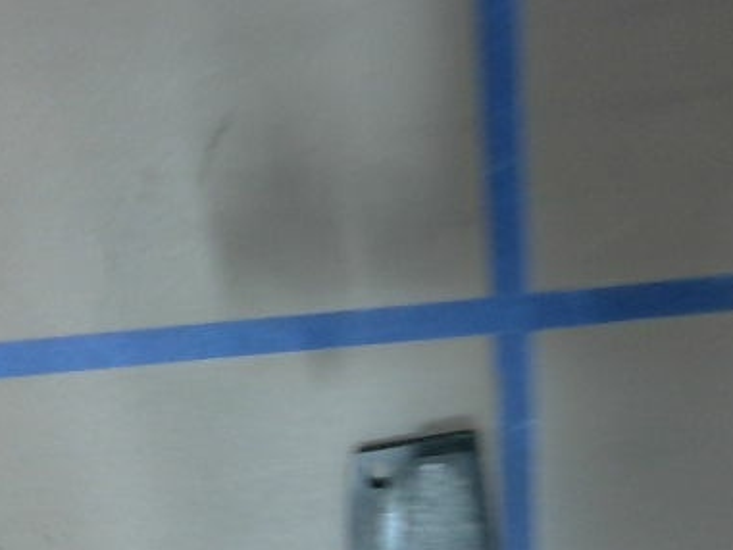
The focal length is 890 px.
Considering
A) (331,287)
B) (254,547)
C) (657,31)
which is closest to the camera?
(657,31)

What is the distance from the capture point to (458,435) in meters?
0.239

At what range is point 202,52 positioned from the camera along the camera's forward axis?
0.216 meters

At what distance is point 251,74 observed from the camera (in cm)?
21.7

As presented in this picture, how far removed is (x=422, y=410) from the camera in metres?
0.240

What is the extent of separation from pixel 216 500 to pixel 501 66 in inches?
5.52

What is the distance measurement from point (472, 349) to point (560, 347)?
0.023m

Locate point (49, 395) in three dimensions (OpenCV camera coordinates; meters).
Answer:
(-0.085, 0.032, 0.243)

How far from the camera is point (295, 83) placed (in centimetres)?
21.7

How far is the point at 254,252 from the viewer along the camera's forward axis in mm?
229

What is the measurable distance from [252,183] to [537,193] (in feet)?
0.233

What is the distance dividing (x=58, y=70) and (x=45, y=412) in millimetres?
91

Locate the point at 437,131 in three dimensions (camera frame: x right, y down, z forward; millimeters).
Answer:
(17, -35, 219)

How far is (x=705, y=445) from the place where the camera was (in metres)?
0.239

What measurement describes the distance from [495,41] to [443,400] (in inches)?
3.69

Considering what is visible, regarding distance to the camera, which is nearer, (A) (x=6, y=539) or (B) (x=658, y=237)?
(B) (x=658, y=237)

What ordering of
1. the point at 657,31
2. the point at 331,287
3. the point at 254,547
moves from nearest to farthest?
the point at 657,31
the point at 331,287
the point at 254,547

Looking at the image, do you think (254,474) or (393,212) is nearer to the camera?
(393,212)

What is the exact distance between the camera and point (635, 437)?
23.9 centimetres

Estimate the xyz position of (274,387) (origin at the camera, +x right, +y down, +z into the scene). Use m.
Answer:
(-0.025, 0.030, 0.240)

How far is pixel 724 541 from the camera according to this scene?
0.247 m

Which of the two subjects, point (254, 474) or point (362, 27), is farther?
point (254, 474)

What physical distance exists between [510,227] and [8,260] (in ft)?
0.423
